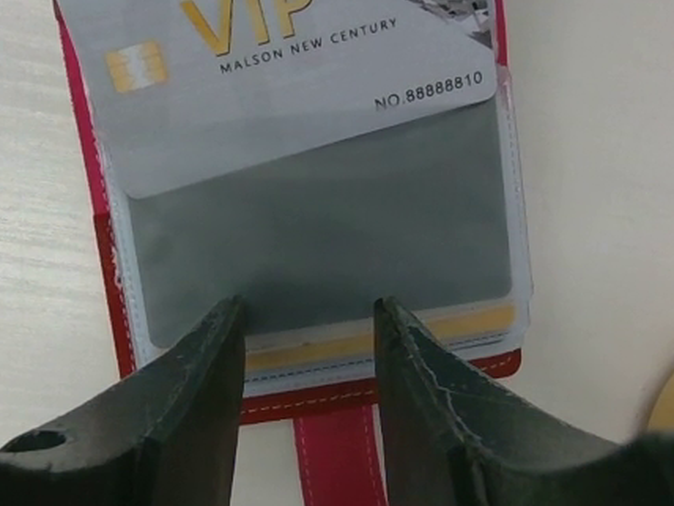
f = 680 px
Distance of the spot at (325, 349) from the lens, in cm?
Somewhere near 15.7 cm.
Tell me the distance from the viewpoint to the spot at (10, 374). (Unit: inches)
6.4 in, roughly.
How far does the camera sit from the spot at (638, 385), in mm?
Somewhere near 199 mm.
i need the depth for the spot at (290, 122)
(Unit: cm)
14.5 cm, roughly.
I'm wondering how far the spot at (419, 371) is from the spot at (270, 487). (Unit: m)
I get 0.096 m.
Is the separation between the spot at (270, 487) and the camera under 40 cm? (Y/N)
Y
